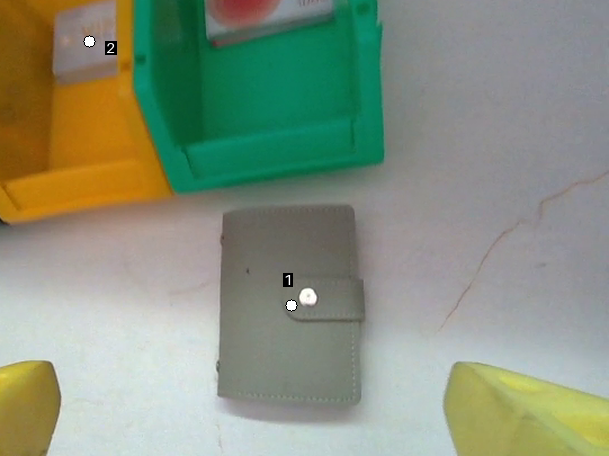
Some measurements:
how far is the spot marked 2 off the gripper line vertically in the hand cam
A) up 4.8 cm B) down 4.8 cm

A) up 4.8 cm

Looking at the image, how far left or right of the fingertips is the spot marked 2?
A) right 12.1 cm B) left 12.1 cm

B) left 12.1 cm

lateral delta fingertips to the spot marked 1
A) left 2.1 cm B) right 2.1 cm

B) right 2.1 cm

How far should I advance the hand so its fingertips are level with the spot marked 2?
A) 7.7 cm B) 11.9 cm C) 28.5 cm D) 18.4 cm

C) 28.5 cm

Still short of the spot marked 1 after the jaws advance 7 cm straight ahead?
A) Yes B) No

A) Yes

